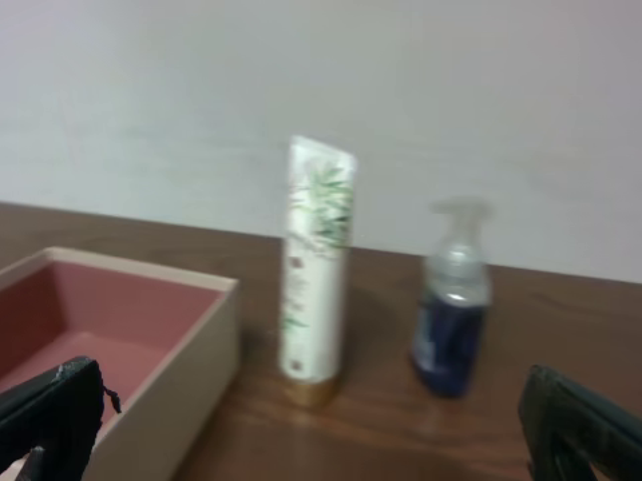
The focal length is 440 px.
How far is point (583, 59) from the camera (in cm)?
47.1
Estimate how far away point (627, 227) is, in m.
0.533
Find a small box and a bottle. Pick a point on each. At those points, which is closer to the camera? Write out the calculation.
Small box: pixel (139, 314), depth ≈ 39.8 cm
Bottle: pixel (458, 293), depth ≈ 34.1 cm
Comparison: 34.1 < 39.8
Answer: bottle
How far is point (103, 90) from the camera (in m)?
0.626
